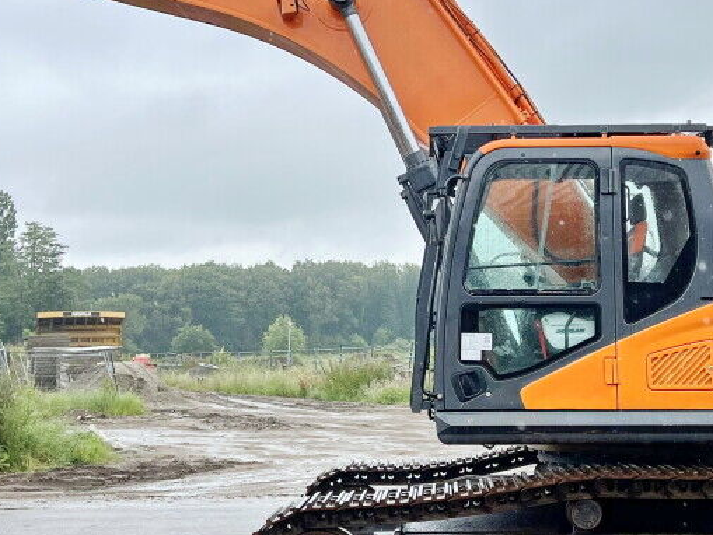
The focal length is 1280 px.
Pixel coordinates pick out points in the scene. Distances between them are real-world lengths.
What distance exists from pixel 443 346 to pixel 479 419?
0.40 m

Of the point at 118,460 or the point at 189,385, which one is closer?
the point at 118,460

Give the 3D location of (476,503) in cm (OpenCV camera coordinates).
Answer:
(60, 116, 635)

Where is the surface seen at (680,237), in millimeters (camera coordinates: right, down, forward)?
(1631, -151, 6368)

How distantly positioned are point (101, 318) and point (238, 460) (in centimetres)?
2266

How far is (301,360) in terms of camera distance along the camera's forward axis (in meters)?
41.7

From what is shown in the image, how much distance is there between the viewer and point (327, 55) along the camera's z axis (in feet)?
25.3

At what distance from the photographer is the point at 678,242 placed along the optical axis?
20.9 ft

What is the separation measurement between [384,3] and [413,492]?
2.88 meters

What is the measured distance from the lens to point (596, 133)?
6596 millimetres

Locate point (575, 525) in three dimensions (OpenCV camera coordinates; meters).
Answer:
(1.09, 1.28, 6.35)

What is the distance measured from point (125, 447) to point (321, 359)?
18.8 meters

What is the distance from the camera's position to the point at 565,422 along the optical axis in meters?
6.31

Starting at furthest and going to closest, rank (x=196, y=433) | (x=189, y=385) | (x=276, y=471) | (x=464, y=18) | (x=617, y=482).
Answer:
(x=189, y=385), (x=196, y=433), (x=276, y=471), (x=464, y=18), (x=617, y=482)

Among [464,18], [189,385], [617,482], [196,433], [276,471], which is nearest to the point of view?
[617,482]

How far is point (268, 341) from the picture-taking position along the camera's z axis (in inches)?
2563

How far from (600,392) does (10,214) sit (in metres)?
75.5

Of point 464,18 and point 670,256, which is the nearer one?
point 670,256

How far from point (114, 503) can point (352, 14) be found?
8002 millimetres

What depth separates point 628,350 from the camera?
629cm

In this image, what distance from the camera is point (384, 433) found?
2395 cm

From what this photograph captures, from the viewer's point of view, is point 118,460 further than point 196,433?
No

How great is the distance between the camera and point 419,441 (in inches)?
854
